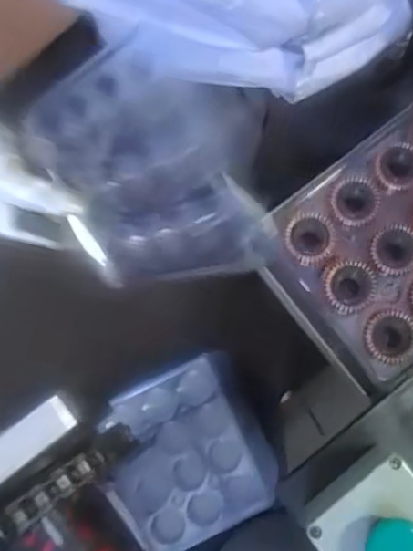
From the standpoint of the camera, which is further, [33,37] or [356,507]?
[33,37]

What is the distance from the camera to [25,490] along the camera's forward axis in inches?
16.78

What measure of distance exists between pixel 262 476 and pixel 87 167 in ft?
1.51

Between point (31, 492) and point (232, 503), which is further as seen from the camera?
point (232, 503)

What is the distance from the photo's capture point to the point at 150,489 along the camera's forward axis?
772 millimetres

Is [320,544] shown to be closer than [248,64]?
Yes

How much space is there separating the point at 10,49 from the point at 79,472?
58.3cm

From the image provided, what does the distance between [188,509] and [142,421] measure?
116mm

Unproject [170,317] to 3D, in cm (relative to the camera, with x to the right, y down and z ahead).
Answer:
(-8.7, 10.7, 164.6)

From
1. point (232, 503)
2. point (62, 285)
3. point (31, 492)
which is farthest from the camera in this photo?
point (62, 285)

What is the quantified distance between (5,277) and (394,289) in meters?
1.30

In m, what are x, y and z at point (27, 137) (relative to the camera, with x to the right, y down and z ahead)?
(-0.137, -0.108, 0.499)

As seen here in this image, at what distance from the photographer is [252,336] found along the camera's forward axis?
5.112 ft

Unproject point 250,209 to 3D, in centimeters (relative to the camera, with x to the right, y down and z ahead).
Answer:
(3.4, -5.0, 47.1)

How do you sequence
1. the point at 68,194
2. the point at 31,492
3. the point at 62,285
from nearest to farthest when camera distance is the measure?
1. the point at 31,492
2. the point at 68,194
3. the point at 62,285

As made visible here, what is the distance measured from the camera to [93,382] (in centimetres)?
162.2

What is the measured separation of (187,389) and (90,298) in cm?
92.6

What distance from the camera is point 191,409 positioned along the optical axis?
2.531ft

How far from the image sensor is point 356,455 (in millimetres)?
439

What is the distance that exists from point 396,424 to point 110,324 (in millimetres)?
1253

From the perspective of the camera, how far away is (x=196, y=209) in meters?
0.46

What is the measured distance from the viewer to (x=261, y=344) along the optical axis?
1.53 metres

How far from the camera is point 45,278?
1635 mm
